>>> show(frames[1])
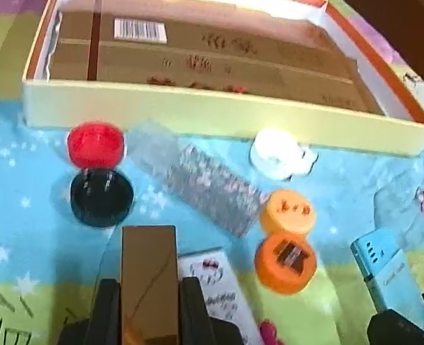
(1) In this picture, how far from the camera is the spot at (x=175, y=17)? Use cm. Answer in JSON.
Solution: {"estimate_cm": 33.4}
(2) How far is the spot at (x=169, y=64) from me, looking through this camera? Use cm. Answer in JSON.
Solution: {"estimate_cm": 28.0}
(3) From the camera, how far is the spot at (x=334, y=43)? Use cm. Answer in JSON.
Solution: {"estimate_cm": 39.5}
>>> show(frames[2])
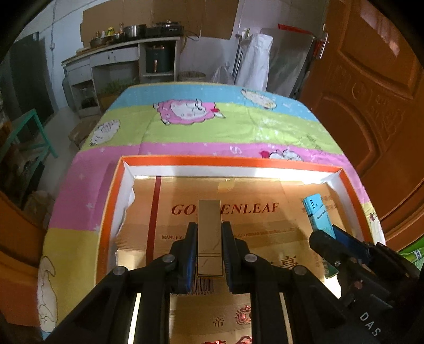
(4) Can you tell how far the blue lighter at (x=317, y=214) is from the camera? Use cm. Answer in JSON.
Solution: {"estimate_cm": 12.2}
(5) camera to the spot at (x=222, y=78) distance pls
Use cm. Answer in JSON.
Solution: {"estimate_cm": 97.0}
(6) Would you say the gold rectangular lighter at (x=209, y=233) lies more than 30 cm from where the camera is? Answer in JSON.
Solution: {"estimate": false}
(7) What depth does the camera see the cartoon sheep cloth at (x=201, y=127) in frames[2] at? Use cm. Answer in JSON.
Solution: {"estimate_cm": 24.6}
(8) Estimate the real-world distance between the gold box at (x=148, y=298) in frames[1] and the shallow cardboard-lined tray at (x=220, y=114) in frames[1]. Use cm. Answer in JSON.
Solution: {"estimate_cm": 14.1}
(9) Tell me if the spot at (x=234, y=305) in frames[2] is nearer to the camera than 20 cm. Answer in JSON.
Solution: {"estimate": true}
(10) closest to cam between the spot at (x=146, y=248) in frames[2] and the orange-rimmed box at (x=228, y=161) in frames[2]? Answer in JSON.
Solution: {"estimate": "spot at (x=146, y=248) in frames[2]"}
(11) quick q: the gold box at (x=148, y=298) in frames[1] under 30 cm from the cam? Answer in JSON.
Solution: {"estimate": true}
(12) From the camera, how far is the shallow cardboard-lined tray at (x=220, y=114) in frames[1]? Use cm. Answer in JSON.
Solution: {"estimate_cm": 22.8}
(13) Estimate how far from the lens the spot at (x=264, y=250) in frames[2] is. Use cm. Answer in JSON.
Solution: {"estimate_cm": 13.8}
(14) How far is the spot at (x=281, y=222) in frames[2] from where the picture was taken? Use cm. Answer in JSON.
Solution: {"estimate_cm": 15.9}
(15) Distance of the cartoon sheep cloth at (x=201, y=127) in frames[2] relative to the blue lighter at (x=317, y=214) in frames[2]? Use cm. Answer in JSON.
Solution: {"estimate_cm": 20.3}
